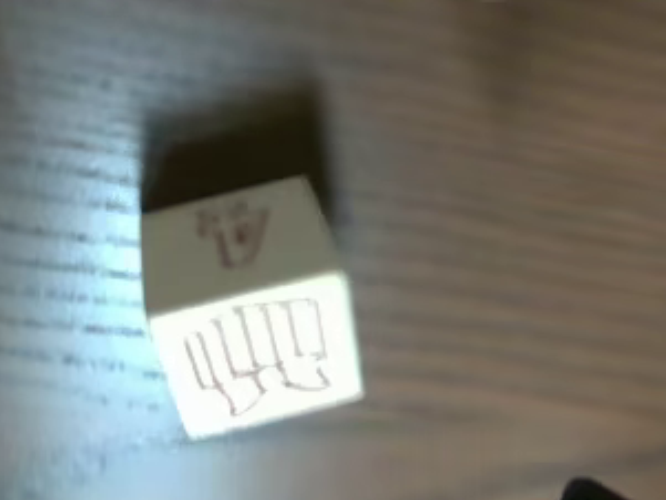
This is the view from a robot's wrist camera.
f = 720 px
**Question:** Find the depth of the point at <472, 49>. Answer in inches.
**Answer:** 5.0 inches

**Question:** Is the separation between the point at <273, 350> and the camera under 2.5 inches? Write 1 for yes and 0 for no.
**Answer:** 0

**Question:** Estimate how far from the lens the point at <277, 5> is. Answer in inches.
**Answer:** 4.5 inches

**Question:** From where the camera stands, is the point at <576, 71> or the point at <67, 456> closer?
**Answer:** The point at <576, 71>

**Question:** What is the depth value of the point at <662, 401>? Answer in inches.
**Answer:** 7.9 inches

